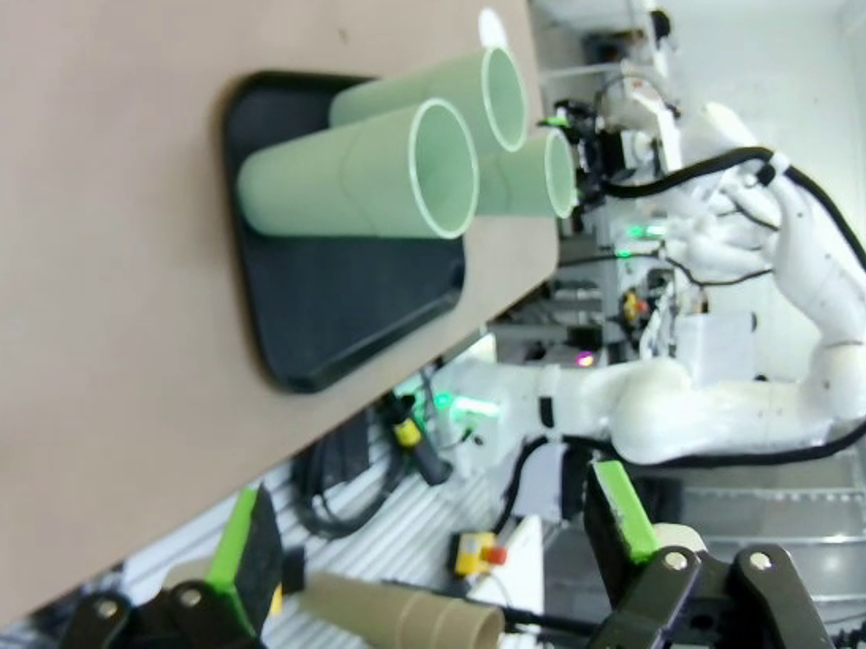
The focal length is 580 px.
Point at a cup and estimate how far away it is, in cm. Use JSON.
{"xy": [391, 174], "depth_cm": 32.6}
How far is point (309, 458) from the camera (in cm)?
67.2
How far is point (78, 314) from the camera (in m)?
0.309
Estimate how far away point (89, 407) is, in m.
0.312
